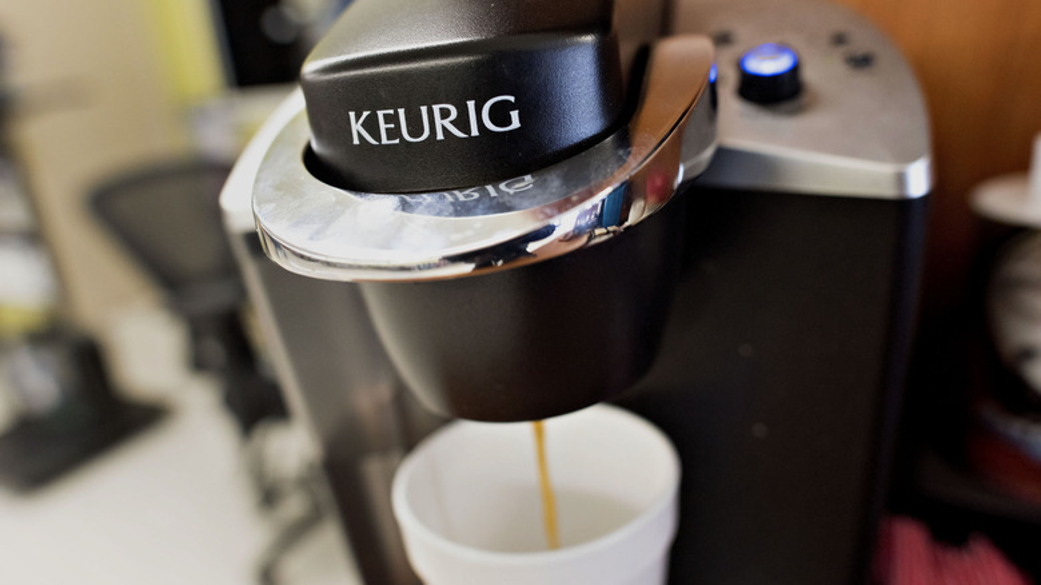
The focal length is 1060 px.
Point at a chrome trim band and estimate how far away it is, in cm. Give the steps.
Pixel: (493, 209)
Edge pixels: (264, 249), (713, 136)
Apparent span = √((713 − 264)² + (249 − 136)²) = 463 px
Real span ≈ 12.5 cm
Depth = focal length × real span / apparent span = 1060 × 12.5 / 463 = 28.6 cm
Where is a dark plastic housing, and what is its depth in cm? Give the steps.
Pixel: (533, 327)
Edge pixels: (394, 362), (671, 290)
Apparent span = √((671 − 394)² + (362 − 290)²) = 286 px
Real span ≈ 8.6 cm
Depth = focal length × real span / apparent span = 1060 × 8.6 / 286 = 31.9 cm
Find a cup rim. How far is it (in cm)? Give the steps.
Pixel: (541, 556)
Edge pixels: (402, 529), (677, 492)
Apparent span = √((677 − 402)² + (529 − 492)²) = 277 px
Real span ≈ 9.1 cm
Depth = focal length × real span / apparent span = 1060 × 9.1 / 277 = 34.8 cm
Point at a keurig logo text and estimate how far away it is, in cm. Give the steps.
Pixel: (434, 122)
Edge pixels: (351, 130), (519, 114)
Apparent span = √((519 − 351)² + (130 − 114)²) = 169 px
Real span ≈ 4.6 cm
Depth = focal length × real span / apparent span = 1060 × 4.6 / 169 = 28.9 cm
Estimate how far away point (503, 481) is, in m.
0.424
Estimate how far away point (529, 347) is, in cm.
31.0
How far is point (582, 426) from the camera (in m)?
0.415
